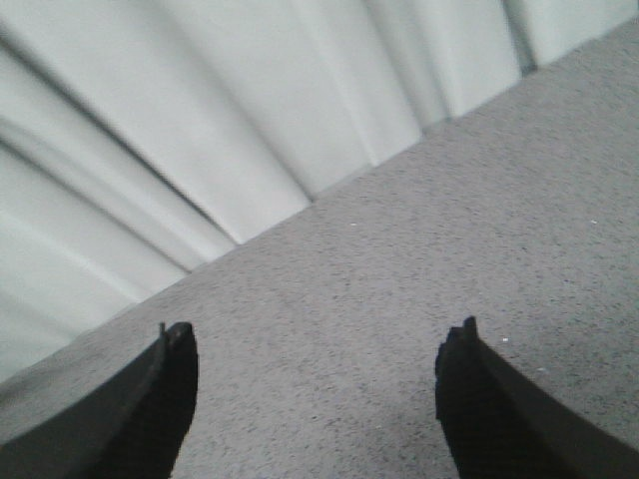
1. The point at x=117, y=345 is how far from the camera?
It's 58.9 centimeters away.
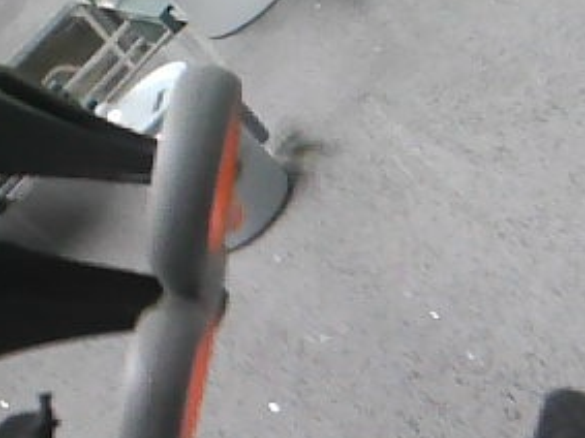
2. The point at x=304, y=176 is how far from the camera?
It's 80.6 centimeters away.
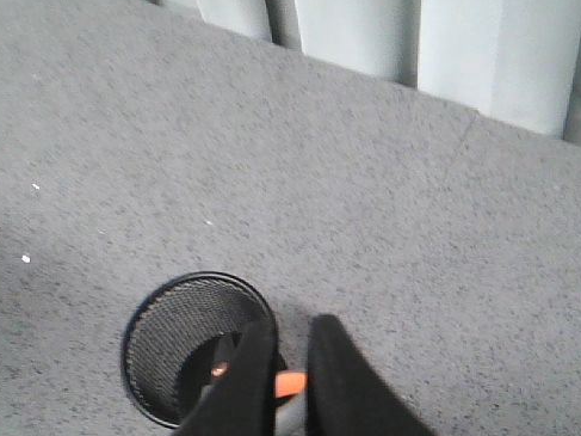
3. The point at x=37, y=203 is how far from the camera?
It's 50.7 centimeters away.
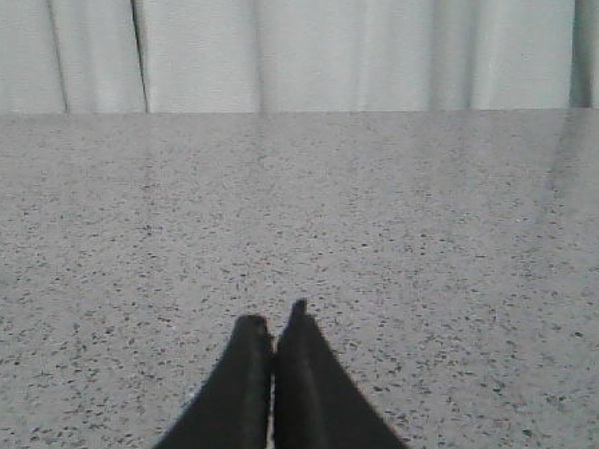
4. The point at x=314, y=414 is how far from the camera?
It's 8.4 centimeters away.
